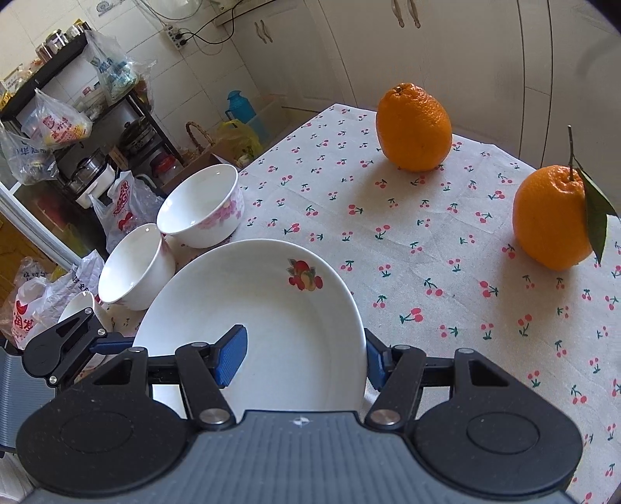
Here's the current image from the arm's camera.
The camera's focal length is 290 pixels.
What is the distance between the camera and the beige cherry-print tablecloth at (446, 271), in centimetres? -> It's roughly 21.1 centimetres from the lens.
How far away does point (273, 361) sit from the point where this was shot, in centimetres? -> It's 15.3 centimetres away.
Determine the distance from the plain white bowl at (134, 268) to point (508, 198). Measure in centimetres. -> Best guess: 43.5 centimetres.
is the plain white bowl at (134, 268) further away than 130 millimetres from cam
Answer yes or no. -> Yes.
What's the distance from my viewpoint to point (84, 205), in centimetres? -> Depth: 105.2 centimetres.
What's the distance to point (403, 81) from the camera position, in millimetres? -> It's 850 millimetres away.
